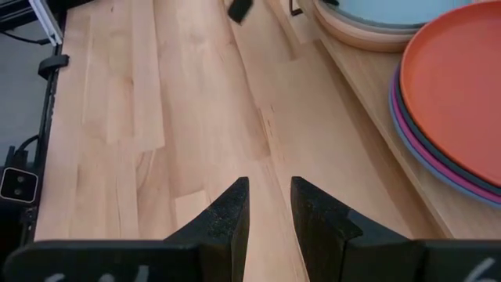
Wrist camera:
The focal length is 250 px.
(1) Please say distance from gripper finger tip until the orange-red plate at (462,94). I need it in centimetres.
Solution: 23.3
